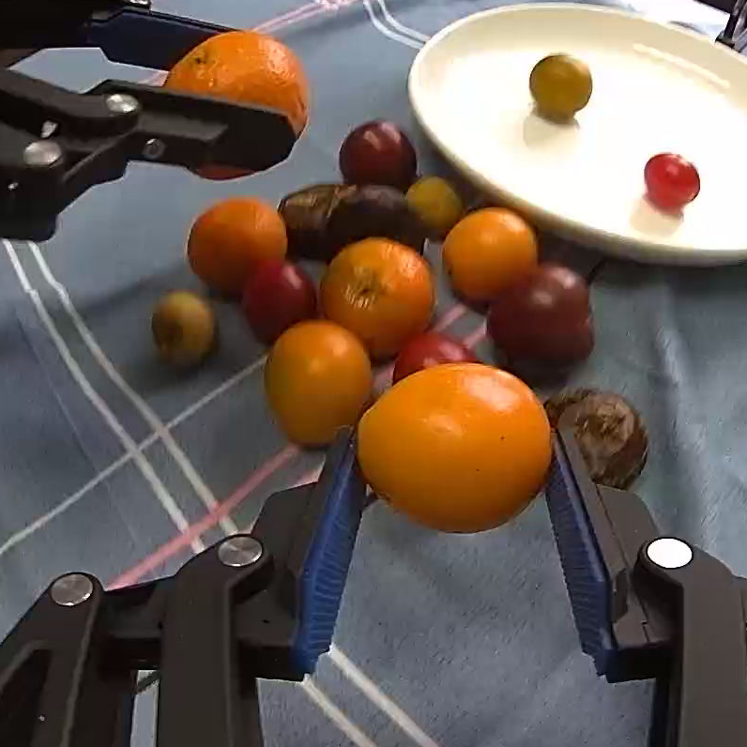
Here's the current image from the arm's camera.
The true width of the small orange located at [455, 444] is 0.037 meters.
From the lens, the white plate is about 0.367 meters away.
The red cherry tomato located at [669, 173] is at a depth of 0.267 meters.
Along the camera's viewing axis, the small orange located at [455, 444] is 0.102 meters out.
